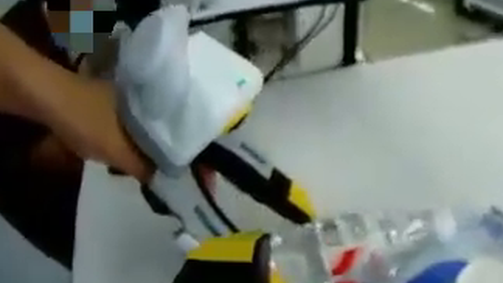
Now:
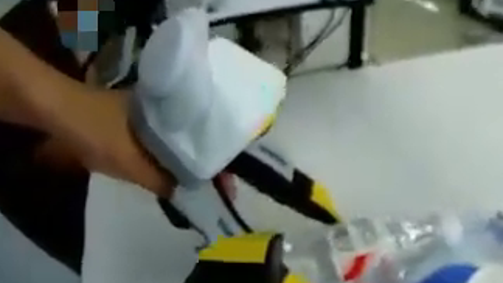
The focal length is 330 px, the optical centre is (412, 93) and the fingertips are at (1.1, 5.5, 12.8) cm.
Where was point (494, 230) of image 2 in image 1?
[488, 226]
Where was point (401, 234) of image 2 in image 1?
[391, 229]
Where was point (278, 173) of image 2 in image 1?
[257, 171]
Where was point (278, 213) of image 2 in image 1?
[266, 212]
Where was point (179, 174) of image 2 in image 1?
[157, 160]
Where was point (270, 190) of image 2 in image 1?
[250, 189]
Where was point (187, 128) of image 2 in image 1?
[166, 116]
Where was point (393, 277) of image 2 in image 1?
[384, 273]
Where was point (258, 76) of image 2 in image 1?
[236, 69]
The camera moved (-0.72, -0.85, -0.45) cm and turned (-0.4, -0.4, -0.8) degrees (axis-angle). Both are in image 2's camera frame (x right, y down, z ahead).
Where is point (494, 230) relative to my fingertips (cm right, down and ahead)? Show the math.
Same point in image 1: (488, 226)
Lens distortion: too large to triangulate
Depth by eye ≈ 30.6 cm
Right of the camera ≈ 8.3 cm
Down from the camera ≈ 13.9 cm
Offset = (right, down, depth) - fingertips = (8.3, 13.9, 30.6) - (1.1, 5.5, 12.8) = (7.2, 8.4, 17.8) cm
Would the fingertips close on that exact spot? no
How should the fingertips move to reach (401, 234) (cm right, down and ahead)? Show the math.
Same point in image 1: (391, 229)
Lens distortion: small
Corrected for the turn = (391, 229) rotated by (0.4, 0.4, 0.8) degrees = (391, 226)
Disparity in x = 391 - 401 = -10 px
Pixels from centre = 391 - 412 = -21 px
Depth = (focal length * move right - pixels from centre * move ahead) / disparity = (330 * (-0.72) - (-21) * (-0.45)) / (-10) = (-237.6 - 9.45) / (-10) = -247.05 / (-10) = 24.7 cm
Right of the camera ≈ -0.9 cm
Down from the camera ≈ 11.2 cm
Offset = (right, down, depth) - fingertips = (-0.9, 11.2, 24.7) - (1.1, 5.5, 12.8) = (-2.0, 5.7, 11.9) cm
Would the fingertips close on that exact spot? no
